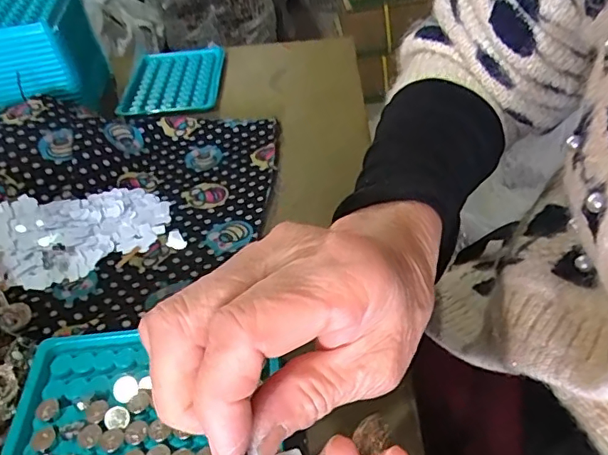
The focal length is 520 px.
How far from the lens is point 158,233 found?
375 mm

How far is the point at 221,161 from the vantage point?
43.5 centimetres

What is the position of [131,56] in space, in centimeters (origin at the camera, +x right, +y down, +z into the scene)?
(-52.6, -52.1, 159.5)

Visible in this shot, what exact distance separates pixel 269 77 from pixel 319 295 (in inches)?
17.22

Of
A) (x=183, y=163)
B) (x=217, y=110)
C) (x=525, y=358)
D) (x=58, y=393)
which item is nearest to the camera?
(x=525, y=358)

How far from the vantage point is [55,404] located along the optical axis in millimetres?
260

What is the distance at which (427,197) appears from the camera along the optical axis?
0.825ft

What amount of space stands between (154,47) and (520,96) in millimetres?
1587

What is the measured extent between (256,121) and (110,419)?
290mm

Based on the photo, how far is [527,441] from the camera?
0.271 metres

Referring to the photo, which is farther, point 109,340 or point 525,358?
point 109,340

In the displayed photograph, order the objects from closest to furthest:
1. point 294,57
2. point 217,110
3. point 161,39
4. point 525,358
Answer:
point 525,358 → point 217,110 → point 294,57 → point 161,39

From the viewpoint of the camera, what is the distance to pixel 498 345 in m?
0.320

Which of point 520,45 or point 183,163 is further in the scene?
point 183,163

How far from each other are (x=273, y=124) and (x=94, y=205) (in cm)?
16.4

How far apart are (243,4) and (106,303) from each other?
1416mm

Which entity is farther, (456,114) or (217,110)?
(217,110)

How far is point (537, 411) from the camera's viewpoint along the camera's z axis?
0.268 meters

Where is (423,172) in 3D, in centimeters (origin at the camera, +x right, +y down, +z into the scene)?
(5.9, -2.7, 26.0)

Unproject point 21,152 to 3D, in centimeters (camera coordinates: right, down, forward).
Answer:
(-21.4, -5.7, 39.6)

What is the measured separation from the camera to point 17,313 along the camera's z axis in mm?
318

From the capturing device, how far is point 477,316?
1.200 ft

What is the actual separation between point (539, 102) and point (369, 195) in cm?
13.9
